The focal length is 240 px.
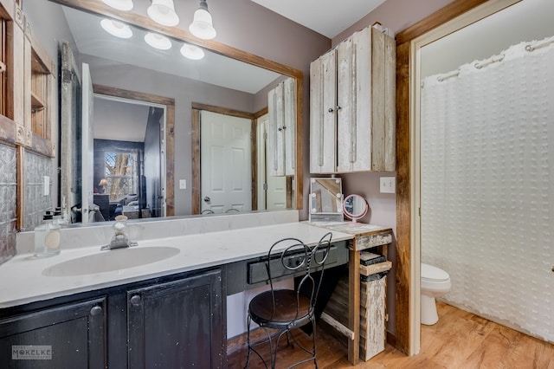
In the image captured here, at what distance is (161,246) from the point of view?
128cm

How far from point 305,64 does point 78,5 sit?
4.93 ft

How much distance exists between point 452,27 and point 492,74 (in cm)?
88

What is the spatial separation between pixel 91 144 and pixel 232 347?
1586mm

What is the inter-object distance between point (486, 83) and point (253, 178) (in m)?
2.10

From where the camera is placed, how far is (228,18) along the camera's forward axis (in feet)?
5.48

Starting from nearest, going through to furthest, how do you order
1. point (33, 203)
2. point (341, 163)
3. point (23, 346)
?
point (23, 346) < point (33, 203) < point (341, 163)

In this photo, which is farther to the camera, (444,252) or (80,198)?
(444,252)

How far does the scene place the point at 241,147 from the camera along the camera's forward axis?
1.80 meters

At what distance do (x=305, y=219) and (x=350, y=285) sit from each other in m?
0.66

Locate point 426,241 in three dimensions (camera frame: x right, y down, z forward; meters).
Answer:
(1.52, 0.58, 2.44)

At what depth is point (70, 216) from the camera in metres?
1.25

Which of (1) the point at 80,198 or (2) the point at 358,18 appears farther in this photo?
(2) the point at 358,18

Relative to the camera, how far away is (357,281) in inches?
60.0

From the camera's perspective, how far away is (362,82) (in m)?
1.58

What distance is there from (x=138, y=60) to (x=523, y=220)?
2.87 m

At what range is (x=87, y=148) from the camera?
128 cm

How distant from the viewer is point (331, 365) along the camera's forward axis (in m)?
1.53

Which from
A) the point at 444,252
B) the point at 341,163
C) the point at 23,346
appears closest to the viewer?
the point at 23,346

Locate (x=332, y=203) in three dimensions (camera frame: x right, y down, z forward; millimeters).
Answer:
(469, 156, 2014)

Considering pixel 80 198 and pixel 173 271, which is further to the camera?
pixel 80 198

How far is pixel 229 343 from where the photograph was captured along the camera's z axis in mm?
1730

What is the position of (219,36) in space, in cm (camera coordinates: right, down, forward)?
(-39, -101, 164)
